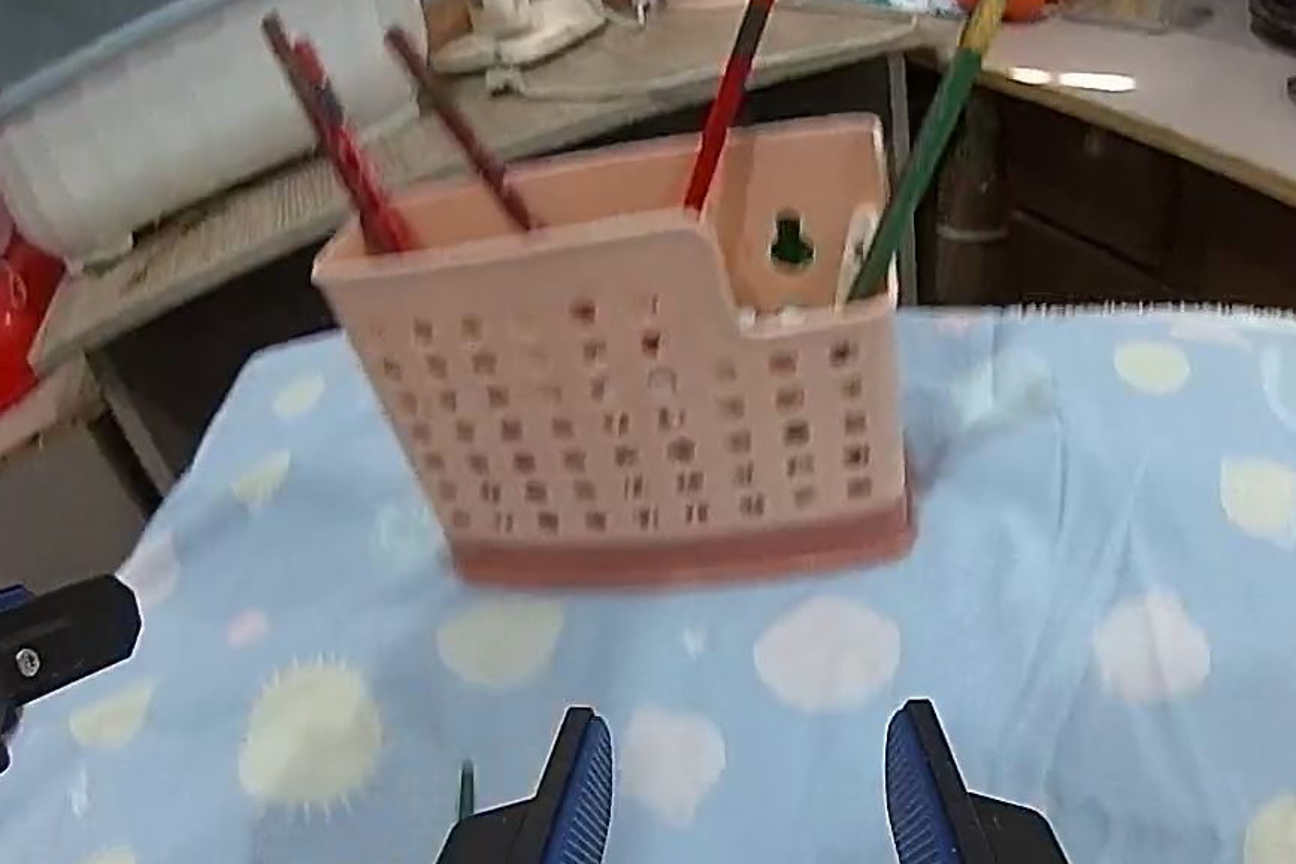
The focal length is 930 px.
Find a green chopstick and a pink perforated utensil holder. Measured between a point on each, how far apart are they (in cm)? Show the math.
Green chopstick: at (986, 12), depth ≈ 24.7 cm
Pink perforated utensil holder: at (638, 390), depth ≈ 29.1 cm
Offset in the image plane ≈ 15.6 cm
Depth offset = 29.1 − 24.7 = 4.4 cm
Distance = √(offset in the image plane² + depth offset²) = √(15.6² + 4.4²) = 16.2 cm
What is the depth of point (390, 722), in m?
0.31
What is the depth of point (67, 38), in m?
0.63
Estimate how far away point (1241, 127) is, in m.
0.57
